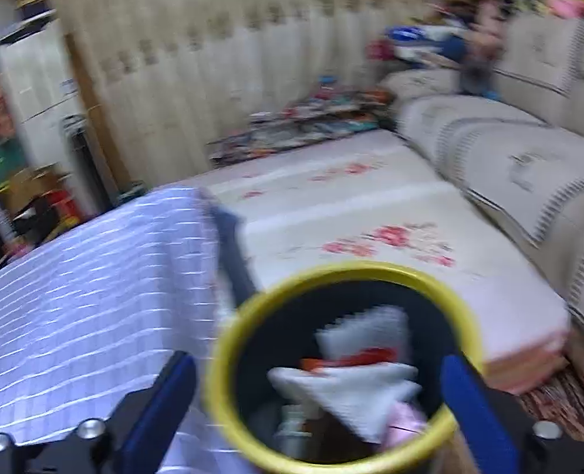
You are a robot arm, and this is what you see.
> Compute the depth of point (166, 115) in camera coordinates. Report lengths in meters.
2.7
> Give me the range from the camera to point (168, 27). Report lengths in meters.
2.3
> Roughly how far is point (323, 287) from point (168, 27) in the actual scene? Report lengths in meters.
2.7
> What is the depth value of point (88, 29)? Report lengths in meters.
2.2
> Looking at this photo, what's the depth of point (323, 287)? Report lengths in meters.
0.4
